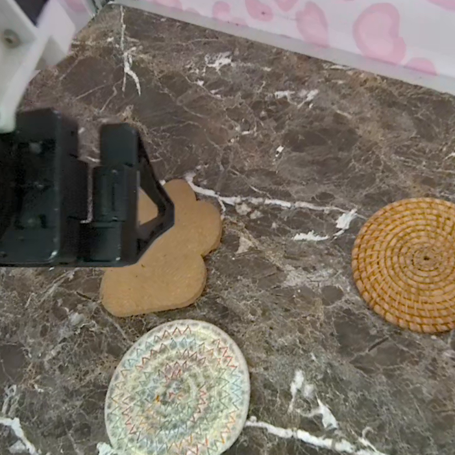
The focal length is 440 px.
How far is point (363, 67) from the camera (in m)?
0.440
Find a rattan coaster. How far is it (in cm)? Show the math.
Location: (427, 263)
Edge pixels: (406, 328), (448, 203)
Apparent size = √((448 - 406)² + (328 - 203)²) = 132 px
True size ≈ 10.3 cm
Depth = focal length × true size / apparent size = 440 × 10.3 / 132 = 34.3 cm
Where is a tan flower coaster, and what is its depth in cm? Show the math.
Location: (154, 285)
Edge pixels: (130, 315), (208, 202)
Apparent size = √((208 - 130)² + (315 - 202)²) = 137 px
True size ≈ 11.1 cm
Depth = focal length × true size / apparent size = 440 × 11.1 / 137 = 35.6 cm
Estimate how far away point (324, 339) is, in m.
0.319
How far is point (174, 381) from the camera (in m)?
0.318
